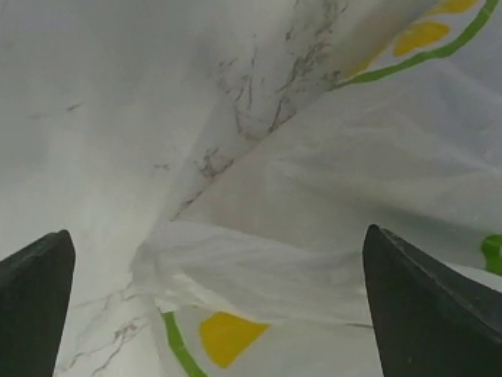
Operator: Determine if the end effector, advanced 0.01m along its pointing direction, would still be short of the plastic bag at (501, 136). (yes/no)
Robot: Yes
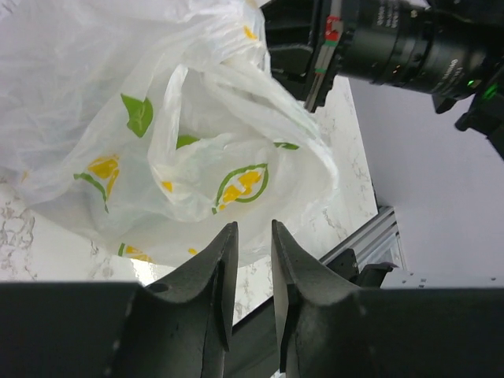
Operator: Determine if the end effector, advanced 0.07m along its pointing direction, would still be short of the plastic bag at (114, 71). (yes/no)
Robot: Yes
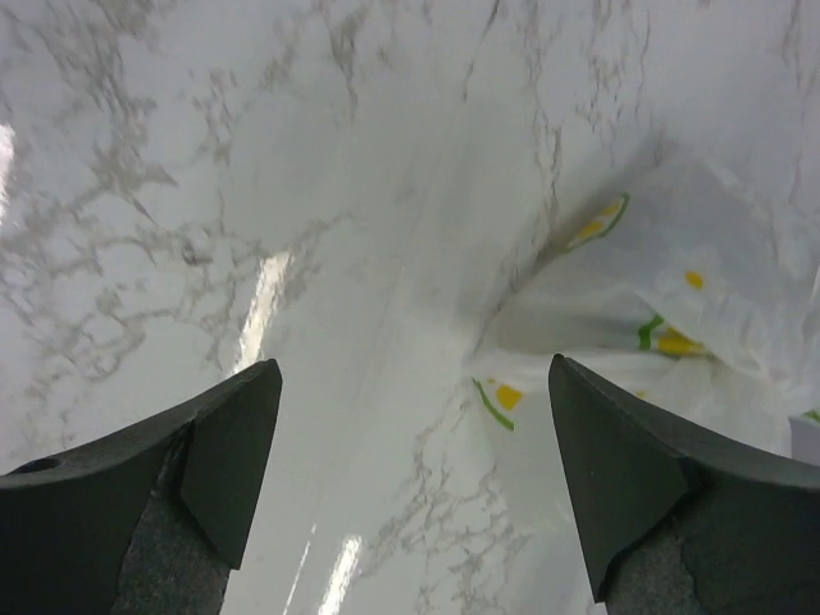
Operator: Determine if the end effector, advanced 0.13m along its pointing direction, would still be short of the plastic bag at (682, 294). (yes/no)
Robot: No
